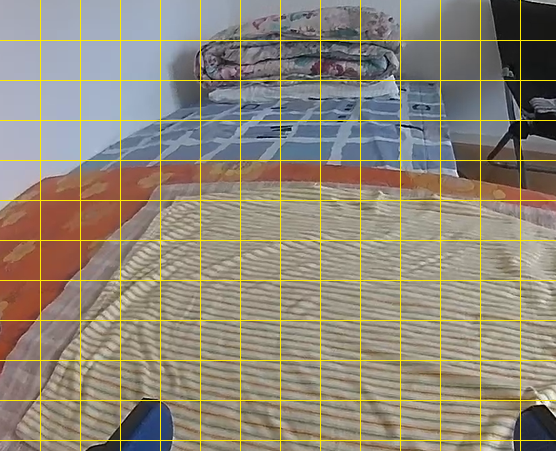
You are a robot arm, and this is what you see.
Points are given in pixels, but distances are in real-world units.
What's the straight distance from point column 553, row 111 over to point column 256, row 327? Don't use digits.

One thousand five millimetres.

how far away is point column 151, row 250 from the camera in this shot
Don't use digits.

Five hundred fifteen millimetres.

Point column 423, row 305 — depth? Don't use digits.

Three hundred eighty millimetres.

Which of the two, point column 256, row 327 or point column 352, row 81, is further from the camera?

Point column 352, row 81.

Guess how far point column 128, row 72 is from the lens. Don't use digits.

One thousand two hundred eighty-four millimetres.

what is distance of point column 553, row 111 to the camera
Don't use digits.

Nine hundred five millimetres.

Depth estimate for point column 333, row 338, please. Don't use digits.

Three hundred fifty-five millimetres.

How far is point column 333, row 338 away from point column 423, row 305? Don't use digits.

One hundred millimetres.

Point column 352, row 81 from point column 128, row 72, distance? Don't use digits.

Seven hundred seventy-one millimetres.

